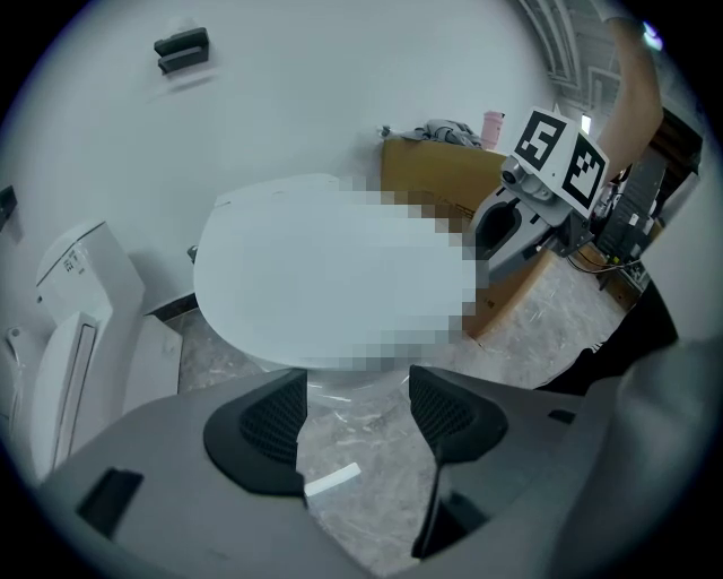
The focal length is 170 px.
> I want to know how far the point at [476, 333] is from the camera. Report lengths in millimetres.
Looks like 636 mm.
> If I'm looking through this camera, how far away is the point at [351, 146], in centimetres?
Depth: 64.9 cm.
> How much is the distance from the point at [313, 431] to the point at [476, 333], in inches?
Looks like 28.2 in.
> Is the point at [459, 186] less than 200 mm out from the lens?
Nope
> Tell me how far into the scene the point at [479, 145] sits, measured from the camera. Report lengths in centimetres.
That's 43.5 cm.
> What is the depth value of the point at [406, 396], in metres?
Roughly 0.498 m from the viewpoint.
